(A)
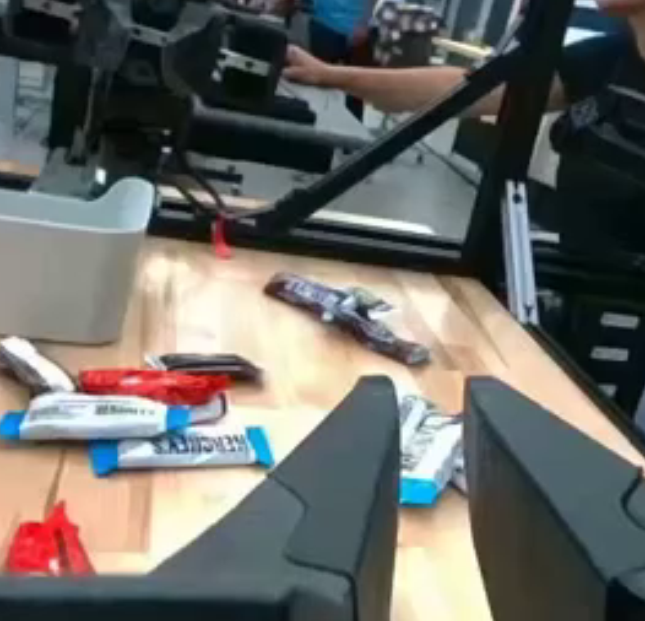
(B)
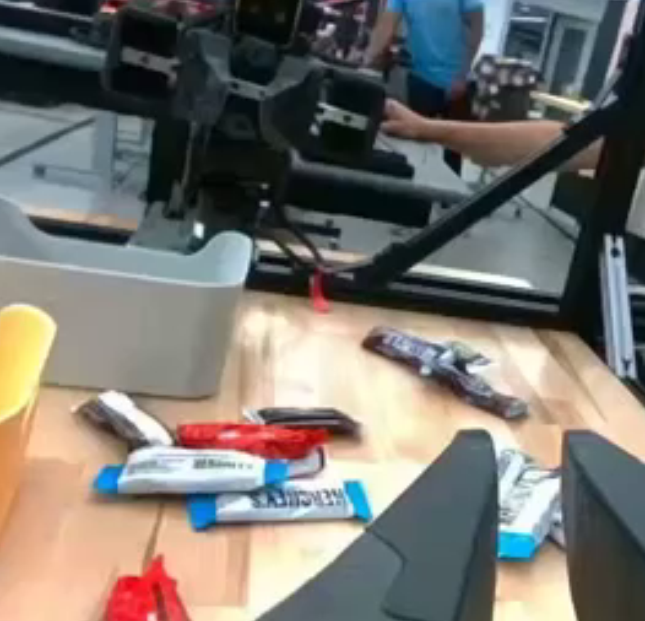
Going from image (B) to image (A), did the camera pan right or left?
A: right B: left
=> A
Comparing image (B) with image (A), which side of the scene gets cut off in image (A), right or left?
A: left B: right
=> A
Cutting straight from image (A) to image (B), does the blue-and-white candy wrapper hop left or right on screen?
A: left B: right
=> B
